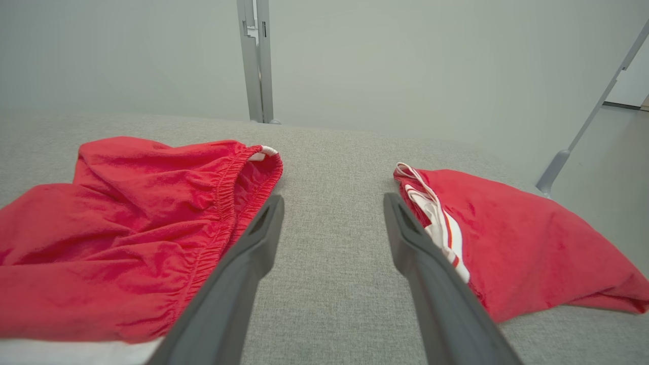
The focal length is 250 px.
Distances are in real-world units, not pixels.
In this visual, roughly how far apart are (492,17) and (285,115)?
0.587 metres

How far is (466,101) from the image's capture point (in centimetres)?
69.8

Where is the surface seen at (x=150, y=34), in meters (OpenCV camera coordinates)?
(-0.454, -0.387, 0.639)

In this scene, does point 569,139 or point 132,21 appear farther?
point 569,139

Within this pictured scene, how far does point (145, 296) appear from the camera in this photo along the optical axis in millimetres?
154

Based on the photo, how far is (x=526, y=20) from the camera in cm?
57.8

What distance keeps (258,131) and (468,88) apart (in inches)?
23.59

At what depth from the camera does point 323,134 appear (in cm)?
42.8

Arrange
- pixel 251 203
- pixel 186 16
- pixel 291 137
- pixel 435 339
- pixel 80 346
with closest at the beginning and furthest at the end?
pixel 435 339 → pixel 80 346 → pixel 251 203 → pixel 291 137 → pixel 186 16

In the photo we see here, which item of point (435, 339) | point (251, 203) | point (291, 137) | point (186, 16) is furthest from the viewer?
point (186, 16)

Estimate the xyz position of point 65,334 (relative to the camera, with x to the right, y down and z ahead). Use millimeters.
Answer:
(-146, 87, 133)

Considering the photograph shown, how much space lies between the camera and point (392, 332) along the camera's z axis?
17.1cm

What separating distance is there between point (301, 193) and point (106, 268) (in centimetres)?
17.2

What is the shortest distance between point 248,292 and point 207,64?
0.760 metres

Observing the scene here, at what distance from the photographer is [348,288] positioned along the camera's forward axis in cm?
19.2

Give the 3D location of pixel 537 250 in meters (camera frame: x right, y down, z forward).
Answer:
(0.175, 0.056, 0.198)

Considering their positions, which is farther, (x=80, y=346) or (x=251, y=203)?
(x=251, y=203)

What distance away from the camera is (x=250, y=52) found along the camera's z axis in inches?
26.05

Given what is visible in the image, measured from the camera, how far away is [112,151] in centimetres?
21.4

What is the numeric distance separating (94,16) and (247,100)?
437mm

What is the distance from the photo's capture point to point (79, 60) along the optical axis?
0.681m

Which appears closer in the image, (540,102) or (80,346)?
(80,346)

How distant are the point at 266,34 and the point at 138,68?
38.4 centimetres
